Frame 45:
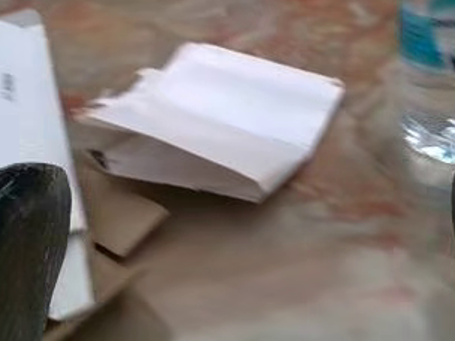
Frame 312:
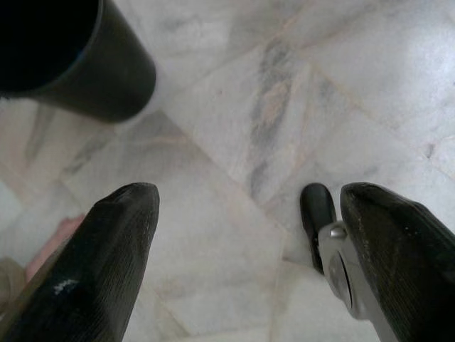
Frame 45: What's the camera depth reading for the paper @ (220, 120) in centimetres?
Looks like 26.9 cm.

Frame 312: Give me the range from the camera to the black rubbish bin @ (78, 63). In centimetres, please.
47.0 cm from the camera.

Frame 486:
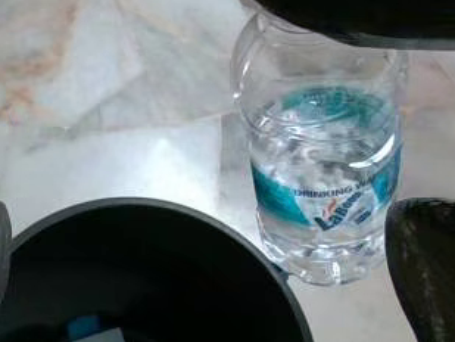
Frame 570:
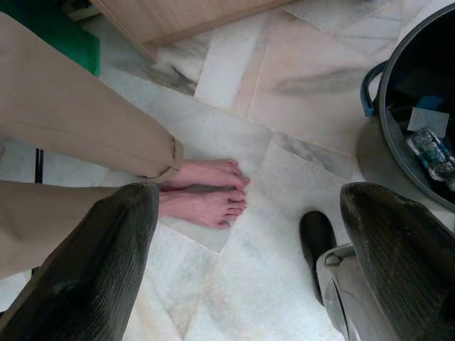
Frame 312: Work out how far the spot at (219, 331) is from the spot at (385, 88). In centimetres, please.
Estimated: 66.9 cm.

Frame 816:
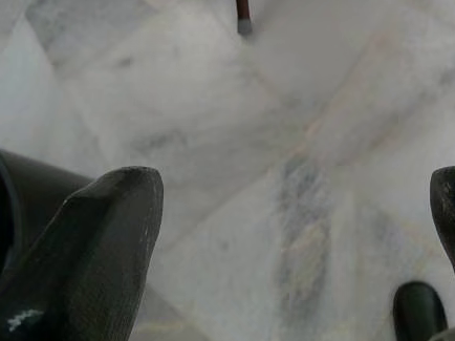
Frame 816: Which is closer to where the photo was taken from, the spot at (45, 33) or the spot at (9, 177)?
The spot at (9, 177) sits closer.

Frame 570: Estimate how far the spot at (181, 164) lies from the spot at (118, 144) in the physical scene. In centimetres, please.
About 20.0 cm, straight-line.

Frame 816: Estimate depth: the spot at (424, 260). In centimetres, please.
59.8 cm, roughly.

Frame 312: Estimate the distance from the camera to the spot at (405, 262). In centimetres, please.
Close to 6.6 cm.

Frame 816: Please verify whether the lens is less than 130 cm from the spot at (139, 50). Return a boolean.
True

